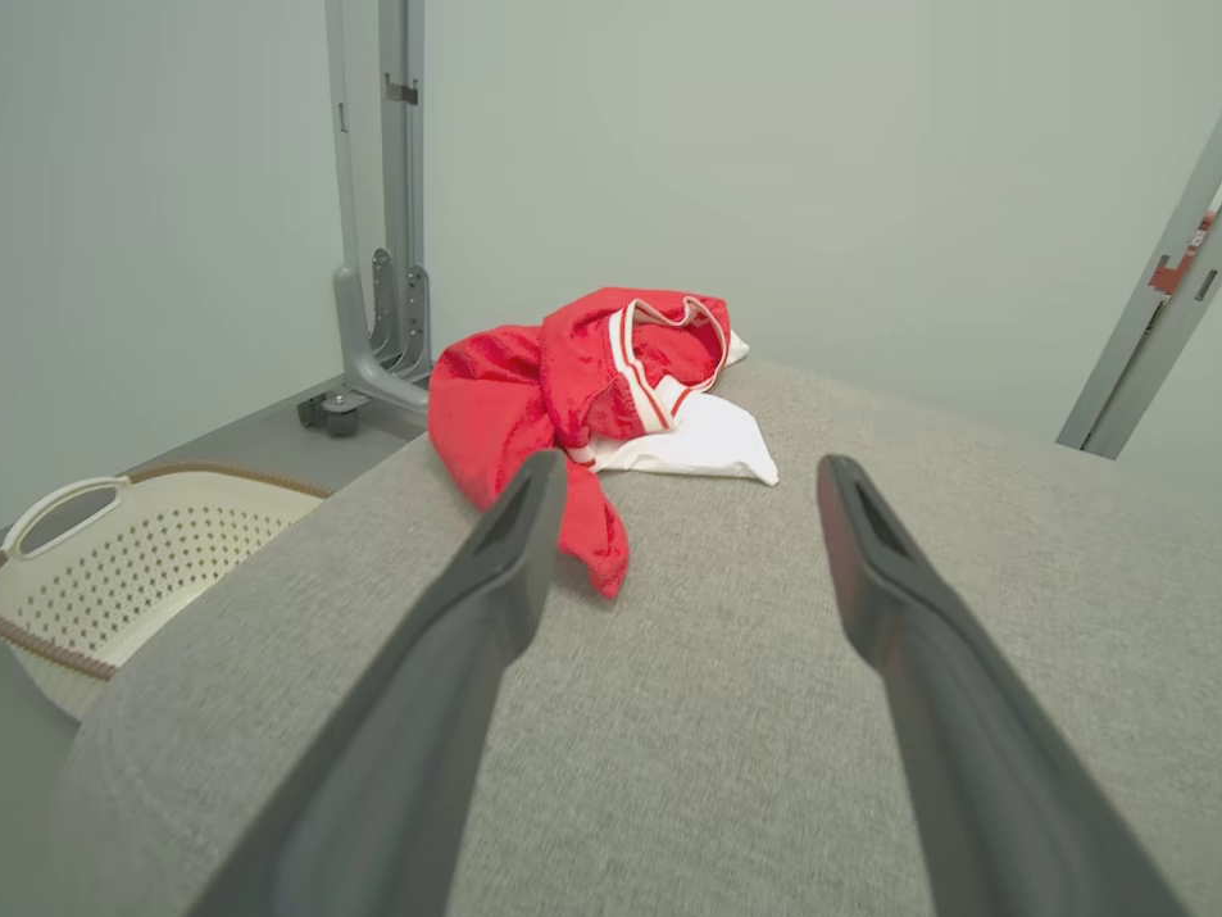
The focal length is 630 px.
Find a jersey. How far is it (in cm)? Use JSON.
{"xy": [514, 386], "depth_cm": 35.4}
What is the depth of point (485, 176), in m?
0.919
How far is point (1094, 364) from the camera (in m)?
0.748
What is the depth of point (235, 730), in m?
0.220
